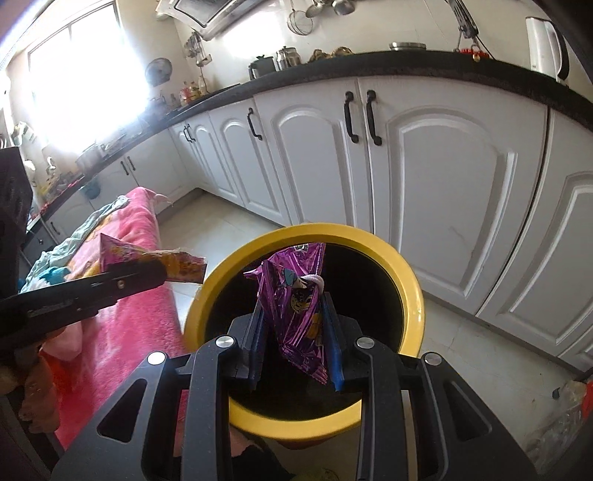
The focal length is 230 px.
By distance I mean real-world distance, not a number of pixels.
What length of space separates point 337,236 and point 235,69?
5.628ft

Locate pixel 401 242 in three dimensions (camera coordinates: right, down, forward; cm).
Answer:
(29.7, -0.3, 58.3)

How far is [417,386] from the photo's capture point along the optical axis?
6.1cm

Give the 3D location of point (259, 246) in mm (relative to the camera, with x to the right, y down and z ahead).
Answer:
(-50, 5, 327)

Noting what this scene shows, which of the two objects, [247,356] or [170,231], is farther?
[170,231]

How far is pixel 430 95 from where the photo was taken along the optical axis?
28.8cm

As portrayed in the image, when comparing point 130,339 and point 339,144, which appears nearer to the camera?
point 130,339

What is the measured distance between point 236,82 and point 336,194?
1.441 m

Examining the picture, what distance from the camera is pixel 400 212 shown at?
0.528 metres

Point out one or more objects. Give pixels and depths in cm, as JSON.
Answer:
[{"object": "yellow bin", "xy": [411, 292], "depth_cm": 20.4}, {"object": "purple foil packet", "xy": [297, 303], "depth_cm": 9.6}]

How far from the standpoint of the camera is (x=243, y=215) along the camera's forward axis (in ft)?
4.586

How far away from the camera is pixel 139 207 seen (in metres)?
0.465

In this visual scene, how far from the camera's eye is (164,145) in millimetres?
1448

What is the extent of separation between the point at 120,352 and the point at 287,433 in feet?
0.611

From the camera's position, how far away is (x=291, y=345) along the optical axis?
92 millimetres

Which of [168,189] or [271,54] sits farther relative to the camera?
[168,189]

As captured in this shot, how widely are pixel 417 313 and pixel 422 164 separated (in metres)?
0.349

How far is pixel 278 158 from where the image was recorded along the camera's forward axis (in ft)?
2.478
